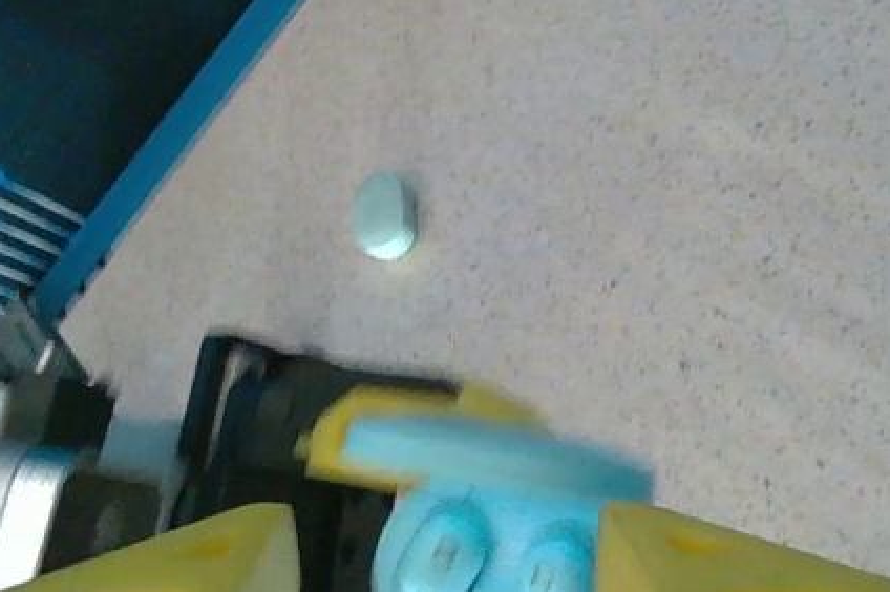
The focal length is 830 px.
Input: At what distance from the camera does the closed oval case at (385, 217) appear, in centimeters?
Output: Approx. 55 cm.
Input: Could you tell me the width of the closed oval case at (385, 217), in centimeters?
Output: Approx. 4 cm.
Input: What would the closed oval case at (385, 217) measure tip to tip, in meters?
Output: Approx. 0.06 m.
